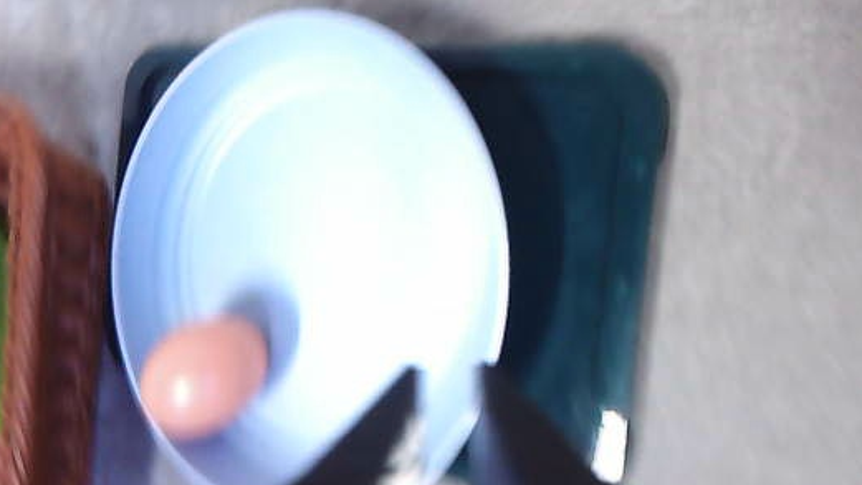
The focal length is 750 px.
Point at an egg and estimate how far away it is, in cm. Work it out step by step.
Location: (205, 369)
Edge pixels: (155, 421), (251, 325)
Span in the image = sqrt((251 - 155)^2 + (421 - 325)^2) = 136 px
Real span ≈ 5.3 cm
Distance from the camera = focal length * real span / span in the image = 750 * 5.3 / 136 = 29.2 cm
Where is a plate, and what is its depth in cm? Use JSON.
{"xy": [308, 192], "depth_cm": 31.0}
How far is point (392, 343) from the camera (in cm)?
29.0
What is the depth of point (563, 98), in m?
0.260
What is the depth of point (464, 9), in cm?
28.4
